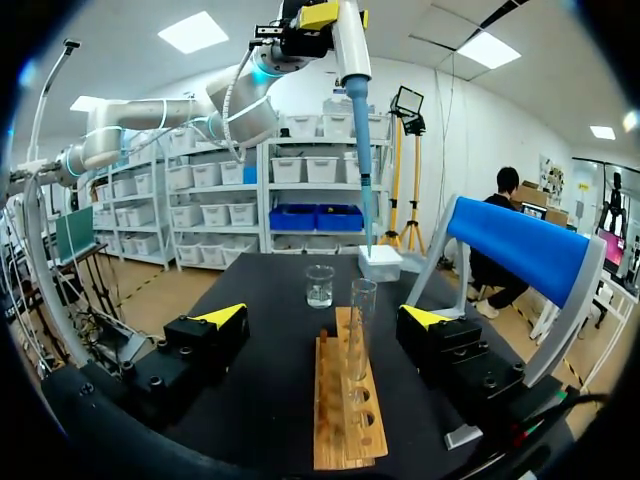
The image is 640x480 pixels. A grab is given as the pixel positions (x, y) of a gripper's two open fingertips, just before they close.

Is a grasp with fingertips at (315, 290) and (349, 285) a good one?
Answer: No

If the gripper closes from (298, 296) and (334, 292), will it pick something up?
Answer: No

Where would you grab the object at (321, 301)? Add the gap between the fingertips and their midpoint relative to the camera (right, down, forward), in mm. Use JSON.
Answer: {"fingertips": [[301, 283], [338, 283]], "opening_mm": 81, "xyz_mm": [-10, 108, 462]}

